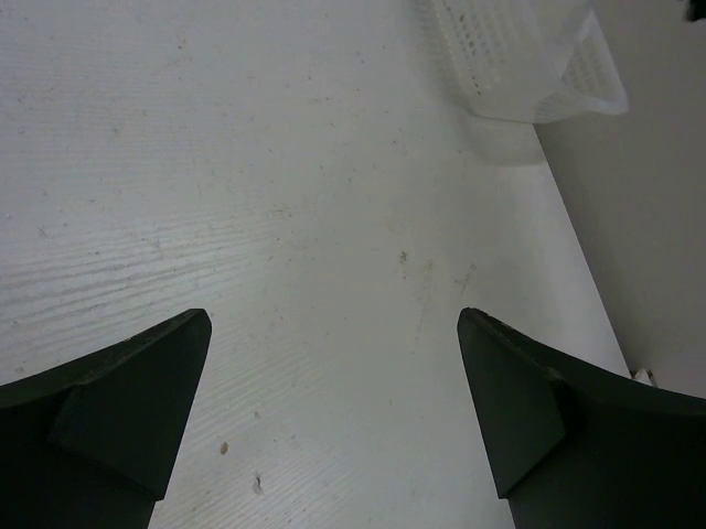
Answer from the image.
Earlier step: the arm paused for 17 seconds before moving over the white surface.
What's the distance between the surface at (x=629, y=364) and the surface at (x=445, y=465)? (Unit: cm) 47.9 cm
what is distance of the basket at (x=519, y=77) to the camera
(Unit: cm) 42.7 cm
What's the distance between the basket at (x=519, y=77) and the surface at (x=389, y=273)? (Unit: cm) 25.7 cm
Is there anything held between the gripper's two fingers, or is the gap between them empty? The gap between the fingers is empty.
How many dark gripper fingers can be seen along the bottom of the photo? Two fingers.
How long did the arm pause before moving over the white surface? The arm paused for 17 seconds.
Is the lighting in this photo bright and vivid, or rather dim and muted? The lighting is rather dim and muted.
